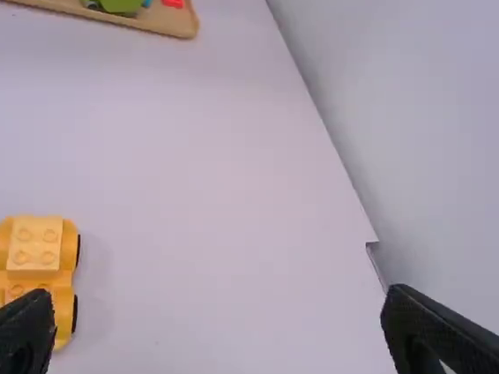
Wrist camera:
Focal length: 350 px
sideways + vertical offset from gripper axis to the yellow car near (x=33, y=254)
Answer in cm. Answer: Left: 12.6 cm; down: 7.4 cm
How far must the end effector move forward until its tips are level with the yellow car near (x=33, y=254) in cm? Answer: About 11.6 cm
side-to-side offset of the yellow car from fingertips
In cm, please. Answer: Left: 12.6 cm
